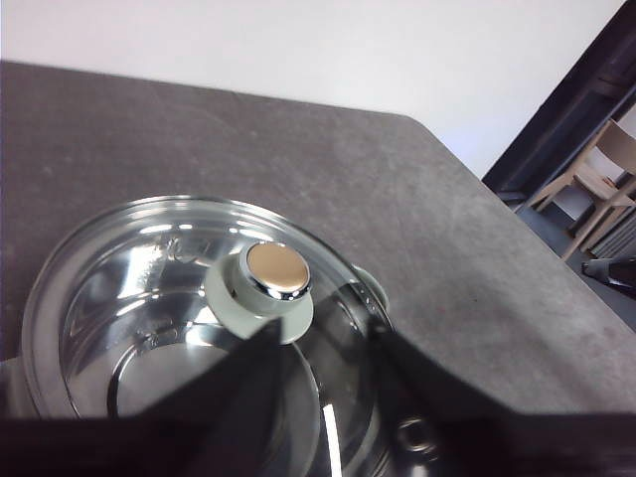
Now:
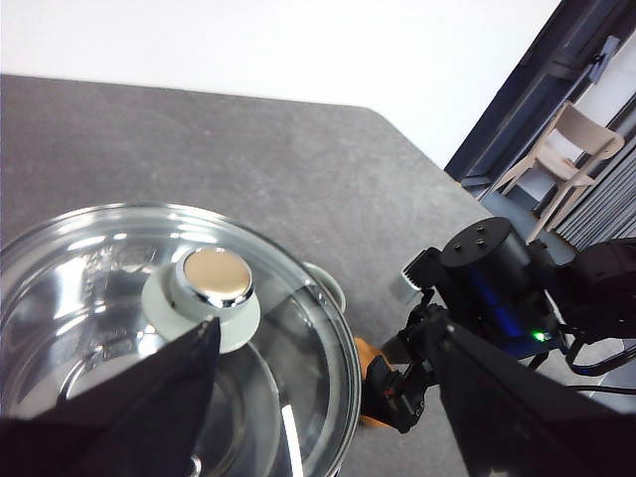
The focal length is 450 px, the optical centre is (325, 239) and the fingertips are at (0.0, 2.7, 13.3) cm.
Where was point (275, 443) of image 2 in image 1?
[314, 444]
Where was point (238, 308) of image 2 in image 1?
[294, 302]
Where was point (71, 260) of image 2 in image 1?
[136, 246]
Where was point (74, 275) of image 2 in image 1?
[139, 259]
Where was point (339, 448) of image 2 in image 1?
[381, 457]
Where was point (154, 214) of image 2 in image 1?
[216, 208]
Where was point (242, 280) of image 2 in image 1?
[300, 275]
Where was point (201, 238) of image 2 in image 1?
[256, 235]
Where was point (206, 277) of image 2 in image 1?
[268, 269]
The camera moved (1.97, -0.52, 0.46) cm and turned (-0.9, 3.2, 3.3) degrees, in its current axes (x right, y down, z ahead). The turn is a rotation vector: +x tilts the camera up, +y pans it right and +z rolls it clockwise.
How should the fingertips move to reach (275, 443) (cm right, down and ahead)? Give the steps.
In image 1: (314, 444)
Lens distortion: small
Without the rotation = (314, 444) rotated by (0.9, -3.2, -3.3) degrees = (301, 437)
Parallax in x = 301 − 275 = 26 px
Pixels from centre = 301 − 325 = -24 px
Depth = (focal length × move right − pixels from centre × move ahead) / parallax = (450 × 1.97 − (-24) × 0.46) / 26 = (886.5 − (-11.04)) / 26 = 897.54 / 26 = 34.5 cm
Right of the camera = (x − centre x) × depth / focal length = (275 − 325) × 34.5 / 450 = -3.8 cm
Down from the camera = (y − centre y) × depth / focal length = (443 − 239) × 34.5 / 450 = 15.6 cm
Offset = (right, down, depth) − fingertips = (-3.8, 15.6, 34.5) − (0.0, 2.7, 13.3) = (-3.8, 12.9, 21.2) cm
Between the fingers? no
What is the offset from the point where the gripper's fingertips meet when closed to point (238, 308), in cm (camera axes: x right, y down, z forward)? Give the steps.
In image 1: (294, 302)
Lens distortion: small
Without the rotation = (294, 302) rotated by (0.9, -3.2, -3.3) degrees = (272, 298)
Parallax in x = 272 − 238 = 34 px
Pixels from centre = 272 − 325 = -53 px
Depth = (focal length × move right − pixels from centre × move ahead) / parallax = (450 × 1.97 − (-53) × 0.46) / 34 = (886.5 − (-24.38)) / 34 = 910.88 / 34 = 26.8 cm
Right of the camera = (x − centre x) × depth / focal length = (238 − 325) × 26.8 / 450 = -5.2 cm
Down from the camera = (y − centre y) × depth / focal length = (308 − 239) × 26.8 / 450 = 4.1 cm
Offset = (right, down, depth) − fingertips = (-5.2, 4.1, 26.8) − (0.0, 2.7, 13.3) = (-5.2, 1.4, 13.5) cm
Between the fingers? no
